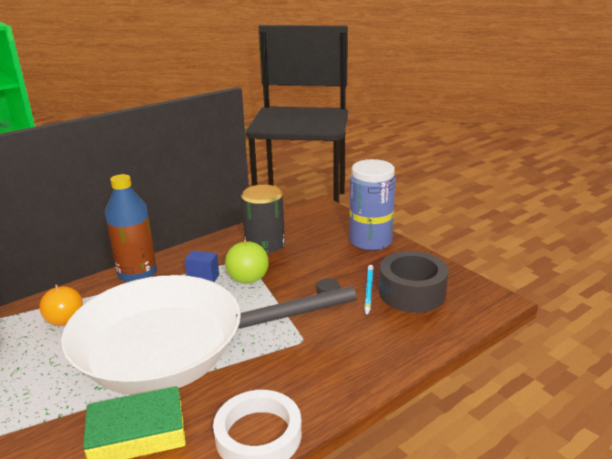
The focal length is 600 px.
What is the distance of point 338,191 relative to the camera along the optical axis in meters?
2.724

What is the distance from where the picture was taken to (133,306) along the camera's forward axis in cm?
92.7

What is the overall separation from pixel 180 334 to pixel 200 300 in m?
0.071

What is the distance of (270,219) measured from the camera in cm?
105.2

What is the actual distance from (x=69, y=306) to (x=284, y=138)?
183.2 centimetres

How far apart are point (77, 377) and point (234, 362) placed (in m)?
0.208

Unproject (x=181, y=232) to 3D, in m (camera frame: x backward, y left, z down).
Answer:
(-1.519, 0.314, 0.008)

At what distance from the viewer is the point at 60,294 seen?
888mm

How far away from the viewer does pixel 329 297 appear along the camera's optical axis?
2.768 ft

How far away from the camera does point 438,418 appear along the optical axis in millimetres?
1739

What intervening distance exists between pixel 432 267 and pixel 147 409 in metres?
0.492

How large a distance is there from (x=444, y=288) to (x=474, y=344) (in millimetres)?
110

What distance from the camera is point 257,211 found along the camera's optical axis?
1042 millimetres

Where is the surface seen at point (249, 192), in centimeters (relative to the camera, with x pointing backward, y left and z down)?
(-106.5, 10.1, -6.6)

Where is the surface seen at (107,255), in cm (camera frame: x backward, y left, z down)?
(-141.6, 46.5, 6.1)

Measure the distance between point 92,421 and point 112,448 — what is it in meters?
0.044

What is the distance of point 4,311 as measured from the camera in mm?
950

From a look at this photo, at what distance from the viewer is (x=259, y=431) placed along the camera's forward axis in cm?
71.7
